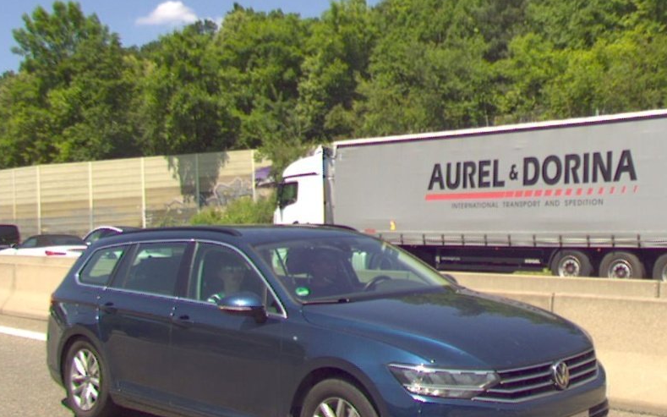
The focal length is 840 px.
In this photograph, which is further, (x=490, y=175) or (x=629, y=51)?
(x=629, y=51)

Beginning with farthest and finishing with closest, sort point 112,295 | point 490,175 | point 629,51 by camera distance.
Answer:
point 629,51 → point 490,175 → point 112,295

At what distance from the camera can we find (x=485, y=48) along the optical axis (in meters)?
45.4

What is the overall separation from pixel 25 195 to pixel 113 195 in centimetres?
761

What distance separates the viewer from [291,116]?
5569cm

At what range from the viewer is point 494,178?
816 inches

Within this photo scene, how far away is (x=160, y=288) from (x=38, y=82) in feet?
229

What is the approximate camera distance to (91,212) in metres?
60.7

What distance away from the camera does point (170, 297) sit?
6585mm

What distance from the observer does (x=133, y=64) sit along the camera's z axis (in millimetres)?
78297

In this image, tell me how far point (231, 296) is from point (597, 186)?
573 inches

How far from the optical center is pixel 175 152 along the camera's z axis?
2412 inches

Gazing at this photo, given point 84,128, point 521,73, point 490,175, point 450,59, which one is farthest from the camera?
point 84,128

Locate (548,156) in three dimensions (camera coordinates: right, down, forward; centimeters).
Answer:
(508, -120, 1952)

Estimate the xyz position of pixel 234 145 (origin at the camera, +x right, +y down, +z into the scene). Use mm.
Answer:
(-6689, -4263, 59317)

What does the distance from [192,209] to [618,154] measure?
43.3 metres

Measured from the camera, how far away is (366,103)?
168ft

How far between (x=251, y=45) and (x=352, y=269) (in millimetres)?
58540

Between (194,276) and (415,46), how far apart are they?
136ft

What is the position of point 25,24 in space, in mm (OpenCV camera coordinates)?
(-23684, -13916, 68524)

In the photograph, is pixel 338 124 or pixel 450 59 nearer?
pixel 450 59

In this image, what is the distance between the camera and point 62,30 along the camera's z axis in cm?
6659

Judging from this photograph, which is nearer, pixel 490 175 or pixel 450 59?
pixel 490 175
